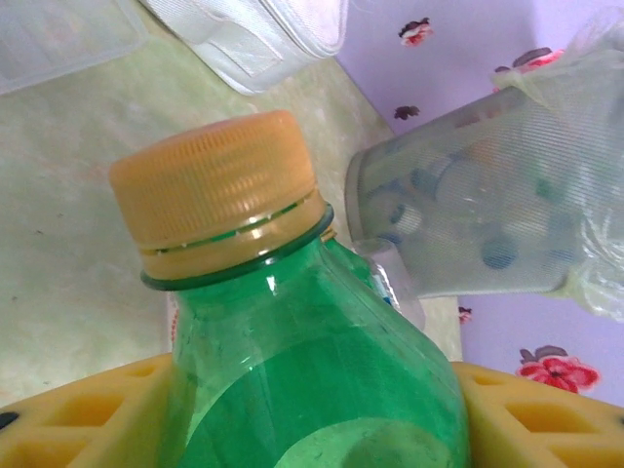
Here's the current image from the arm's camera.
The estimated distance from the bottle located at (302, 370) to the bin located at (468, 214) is 0.348 m.
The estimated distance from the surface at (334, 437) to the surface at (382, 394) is 0.010 m.
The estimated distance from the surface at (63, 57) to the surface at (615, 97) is 0.385 m.
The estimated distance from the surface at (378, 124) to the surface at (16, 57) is 0.485 m.
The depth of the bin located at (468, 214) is 0.373 m.
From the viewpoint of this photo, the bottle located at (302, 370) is 0.063 m away.
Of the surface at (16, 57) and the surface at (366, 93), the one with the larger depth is the surface at (366, 93).
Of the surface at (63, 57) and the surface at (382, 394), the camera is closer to the surface at (382, 394).
